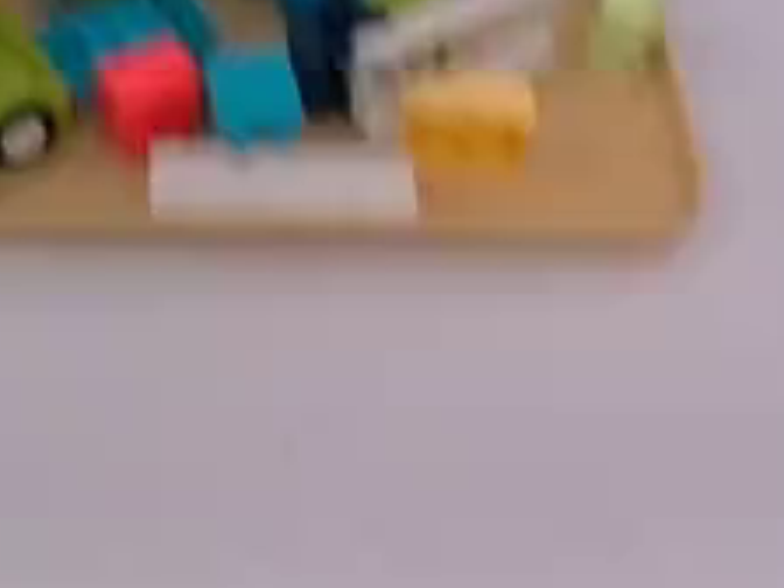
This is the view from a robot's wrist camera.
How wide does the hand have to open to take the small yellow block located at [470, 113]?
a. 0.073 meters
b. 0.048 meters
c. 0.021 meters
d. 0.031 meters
b
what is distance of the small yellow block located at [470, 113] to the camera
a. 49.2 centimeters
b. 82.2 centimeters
a
